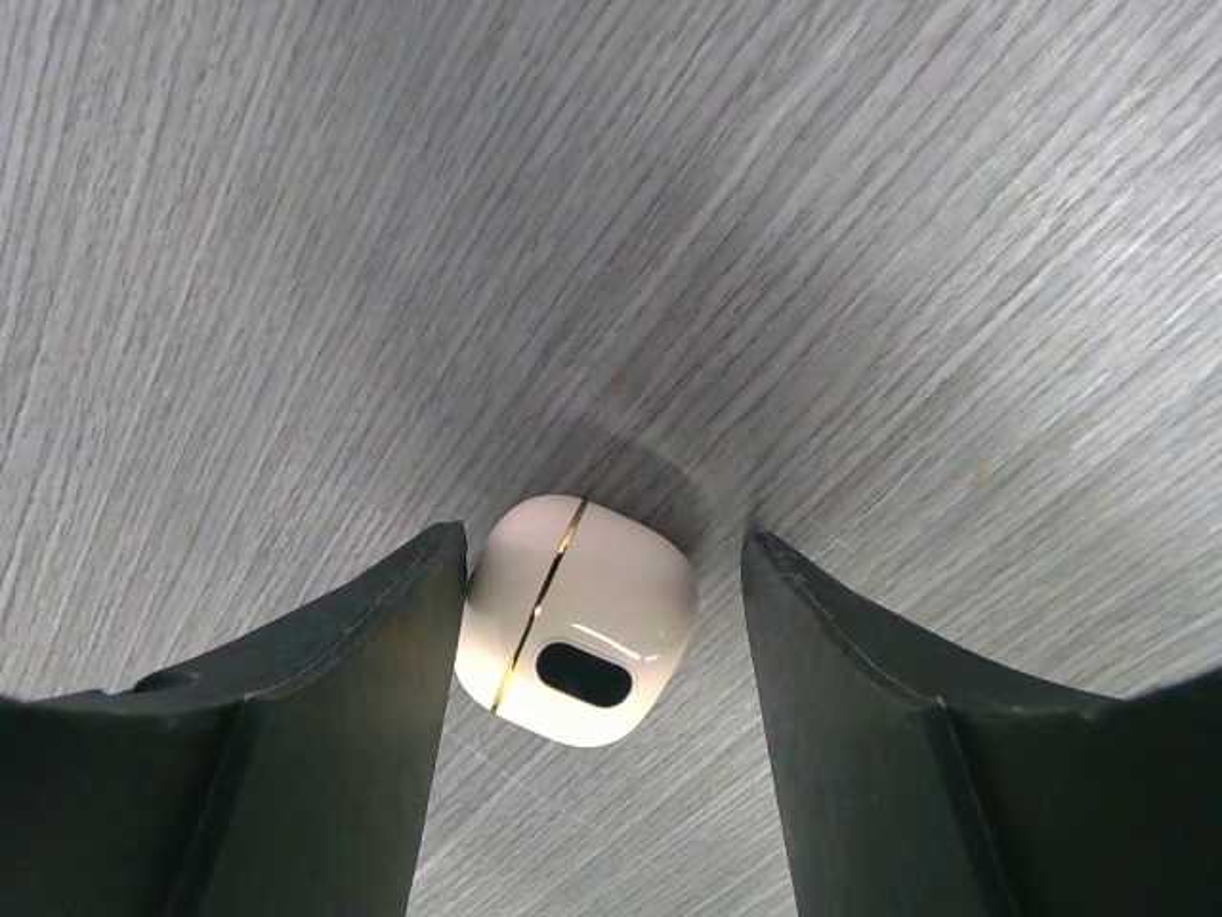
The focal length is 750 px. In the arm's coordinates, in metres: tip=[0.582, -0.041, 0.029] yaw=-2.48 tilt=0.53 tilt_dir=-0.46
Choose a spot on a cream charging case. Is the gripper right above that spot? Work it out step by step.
Cream charging case: pixel (579, 616)
Where the gripper would land: (599, 547)
Gap right in the picture ≈ 0.000 m
Gap up in the picture ≈ -0.005 m
Picture right, in the arm's axes = (cos(yaw), sin(yaw)) = (cos(-2.48), sin(-2.48)) = (-0.789, -0.614)
Picture up, in the arm's axes = (-sin(yaw), cos(yaw)) = (0.614, -0.789)
Move = gap right × picture right + gap up × picture up = 0.000 × (-0.789, -0.614) + (-0.005) × (0.614, -0.789) = (-0.003, 0.004) m
New position = tip + move = (0.582, -0.041) + (-0.003, 0.004) = (0.579, -0.037) m
Distance to move = √((-0.003)² + 0.004²) = 0.005 m
Lined up (within 0.02 m)? 0.005 < 0.02, so yes
